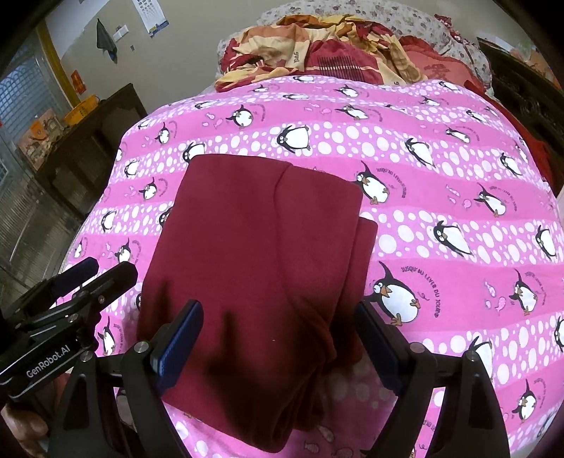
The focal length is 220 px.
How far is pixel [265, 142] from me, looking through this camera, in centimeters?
31.3
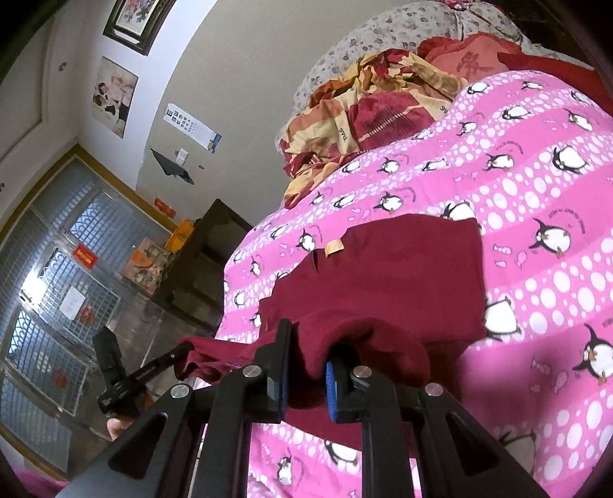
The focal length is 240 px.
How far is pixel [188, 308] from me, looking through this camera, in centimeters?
219.2
